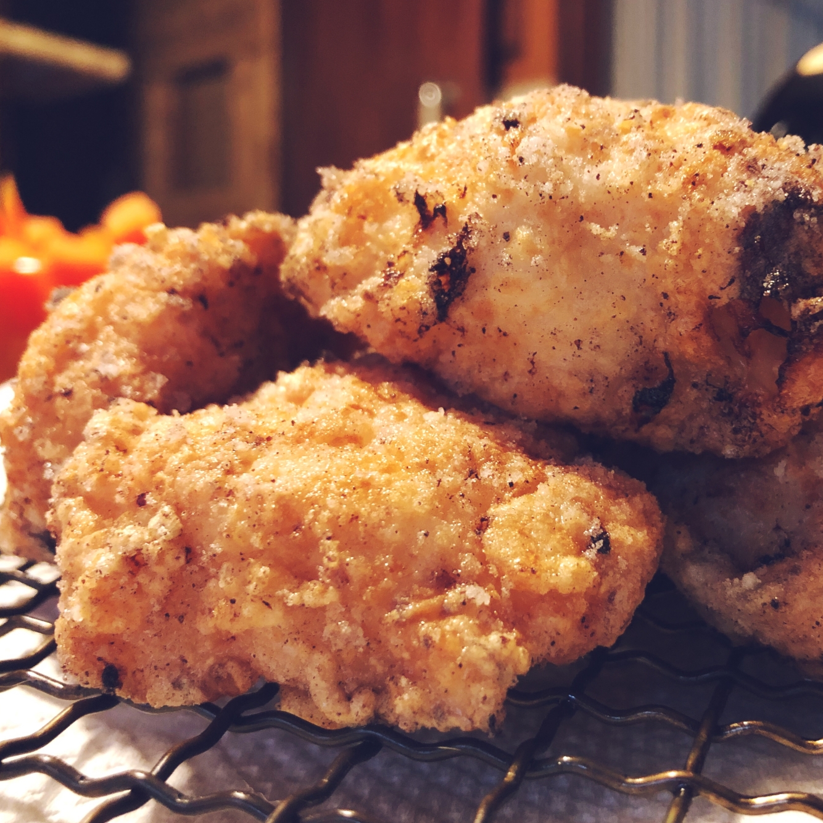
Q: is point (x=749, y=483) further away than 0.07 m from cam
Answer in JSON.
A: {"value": true}
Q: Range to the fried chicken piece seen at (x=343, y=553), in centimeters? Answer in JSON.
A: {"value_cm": 12.0}
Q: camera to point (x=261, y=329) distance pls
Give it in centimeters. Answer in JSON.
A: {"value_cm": 16.3}
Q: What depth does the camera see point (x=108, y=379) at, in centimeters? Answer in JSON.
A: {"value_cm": 14.7}
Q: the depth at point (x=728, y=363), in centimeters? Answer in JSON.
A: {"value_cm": 13.5}
